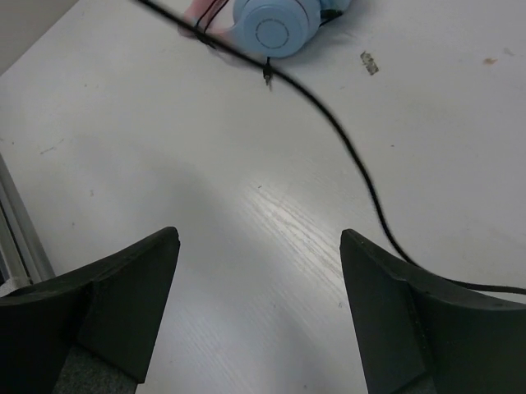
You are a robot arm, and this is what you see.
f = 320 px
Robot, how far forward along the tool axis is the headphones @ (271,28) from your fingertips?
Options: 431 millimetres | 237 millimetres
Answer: 237 millimetres
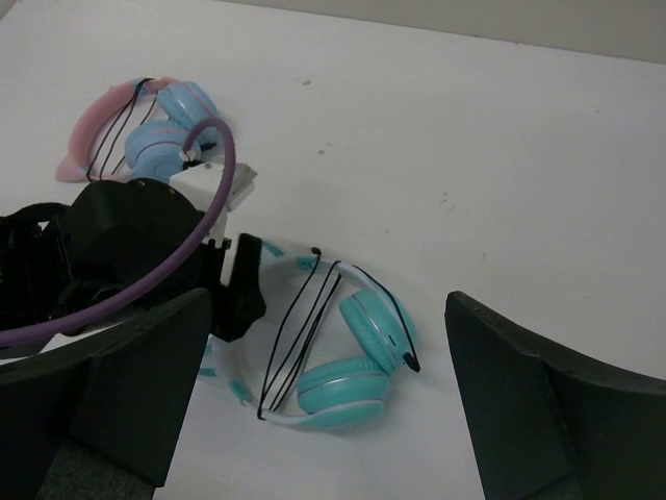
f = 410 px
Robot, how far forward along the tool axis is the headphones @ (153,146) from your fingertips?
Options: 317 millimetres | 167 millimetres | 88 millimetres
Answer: 317 millimetres
